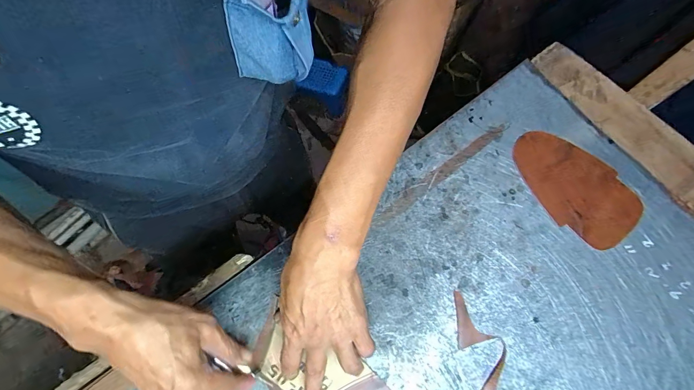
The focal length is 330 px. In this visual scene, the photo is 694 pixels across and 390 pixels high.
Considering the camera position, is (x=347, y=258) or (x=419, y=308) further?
(x=419, y=308)

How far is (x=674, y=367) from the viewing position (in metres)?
0.346

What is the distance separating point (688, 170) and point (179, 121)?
0.605 meters

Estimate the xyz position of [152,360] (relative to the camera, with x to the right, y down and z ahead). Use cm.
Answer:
(-15.3, 13.0, 25.5)

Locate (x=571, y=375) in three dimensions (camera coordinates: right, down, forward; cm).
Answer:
(23.9, 19.3, 34.8)

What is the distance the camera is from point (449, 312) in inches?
14.52

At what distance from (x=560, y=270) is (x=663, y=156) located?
0.732ft

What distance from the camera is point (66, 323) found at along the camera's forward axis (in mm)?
246

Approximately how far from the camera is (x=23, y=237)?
260 mm

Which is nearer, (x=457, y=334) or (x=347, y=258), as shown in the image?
(x=347, y=258)

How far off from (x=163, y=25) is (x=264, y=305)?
0.934 ft

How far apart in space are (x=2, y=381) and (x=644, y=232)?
1873mm

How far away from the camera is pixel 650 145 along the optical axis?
1.432 ft

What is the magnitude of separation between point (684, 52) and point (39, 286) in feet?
2.265

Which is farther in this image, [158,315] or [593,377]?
[593,377]

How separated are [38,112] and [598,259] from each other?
0.534 meters

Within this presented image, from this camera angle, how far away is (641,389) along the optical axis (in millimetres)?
342

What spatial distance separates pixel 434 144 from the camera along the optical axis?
435mm

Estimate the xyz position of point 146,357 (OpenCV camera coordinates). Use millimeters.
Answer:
(-157, 127, 255)

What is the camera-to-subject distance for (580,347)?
35.7 centimetres

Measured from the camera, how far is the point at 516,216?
15.97 inches

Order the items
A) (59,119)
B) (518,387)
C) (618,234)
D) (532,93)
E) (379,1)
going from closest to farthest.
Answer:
(59,119)
(379,1)
(518,387)
(618,234)
(532,93)

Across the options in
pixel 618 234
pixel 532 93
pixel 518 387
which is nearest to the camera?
pixel 518 387
